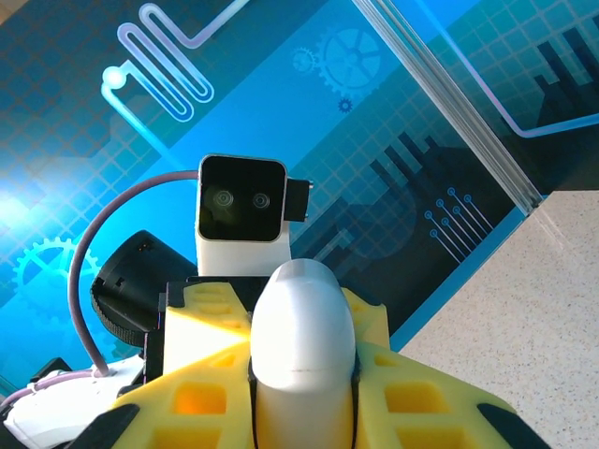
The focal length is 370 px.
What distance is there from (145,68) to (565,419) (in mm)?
842

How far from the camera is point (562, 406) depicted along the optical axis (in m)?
0.431

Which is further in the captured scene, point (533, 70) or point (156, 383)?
point (533, 70)

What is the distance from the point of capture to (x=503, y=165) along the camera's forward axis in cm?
80.0

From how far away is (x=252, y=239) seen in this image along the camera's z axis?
18.4cm

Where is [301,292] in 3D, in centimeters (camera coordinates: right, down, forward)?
(0.0, 1.4, 7.9)

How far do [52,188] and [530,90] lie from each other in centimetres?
88.0

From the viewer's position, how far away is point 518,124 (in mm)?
707

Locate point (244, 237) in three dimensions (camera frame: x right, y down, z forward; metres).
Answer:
(-0.028, 0.004, 0.183)

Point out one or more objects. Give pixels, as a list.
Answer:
- purple cable (75, 285)

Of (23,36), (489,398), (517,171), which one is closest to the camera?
(489,398)

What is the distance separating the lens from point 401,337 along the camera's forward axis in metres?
0.779

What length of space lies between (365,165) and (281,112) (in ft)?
0.675

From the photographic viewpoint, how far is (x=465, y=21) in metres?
0.627

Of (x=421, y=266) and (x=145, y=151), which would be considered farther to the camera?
(x=421, y=266)

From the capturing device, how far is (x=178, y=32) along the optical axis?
27.36 inches

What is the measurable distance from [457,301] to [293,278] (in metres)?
0.722

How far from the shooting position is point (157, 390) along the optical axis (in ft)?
0.225
